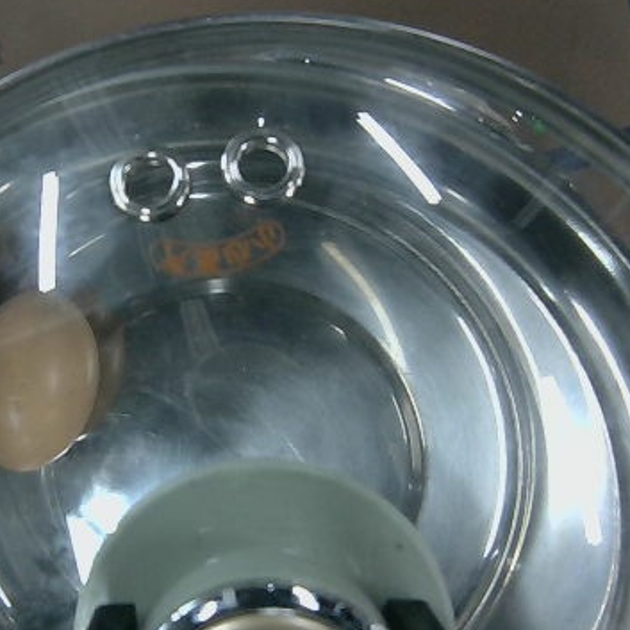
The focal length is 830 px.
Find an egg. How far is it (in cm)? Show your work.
Position in the image: (33, 370)
Endpoints: (31, 293), (31, 468)
Size in pixels = 468 − 293 = 175 px
True size ≈ 5.1 cm
Distance from the camera = focal length × true size ÷ size in pixels = 830 × 5.1 ÷ 175 = 24.2 cm
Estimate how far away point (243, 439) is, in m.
0.240
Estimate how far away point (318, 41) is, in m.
0.185
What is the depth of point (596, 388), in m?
0.199
